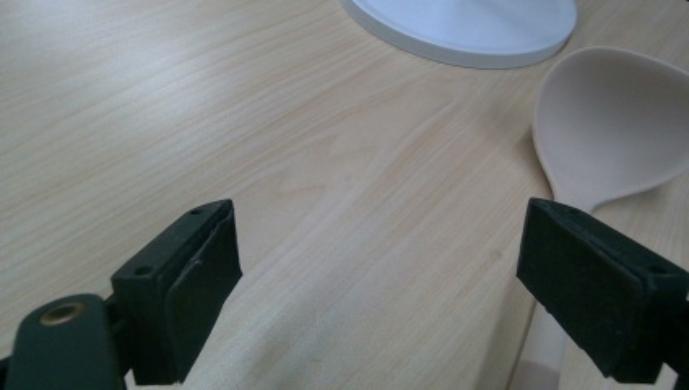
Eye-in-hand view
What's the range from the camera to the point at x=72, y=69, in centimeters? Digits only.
21.8
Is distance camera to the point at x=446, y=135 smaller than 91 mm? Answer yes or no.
no
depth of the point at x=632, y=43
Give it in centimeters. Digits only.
30.1
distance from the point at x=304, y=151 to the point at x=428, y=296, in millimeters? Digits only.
101
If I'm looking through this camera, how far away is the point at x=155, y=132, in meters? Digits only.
0.197
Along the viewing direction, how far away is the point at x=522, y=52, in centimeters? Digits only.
25.6
